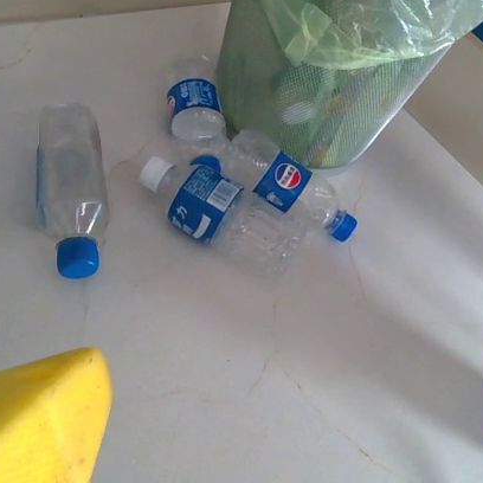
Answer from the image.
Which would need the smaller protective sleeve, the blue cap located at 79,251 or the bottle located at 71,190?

the blue cap

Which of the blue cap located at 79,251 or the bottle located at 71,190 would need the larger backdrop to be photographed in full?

the bottle

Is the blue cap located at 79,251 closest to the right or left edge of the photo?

left

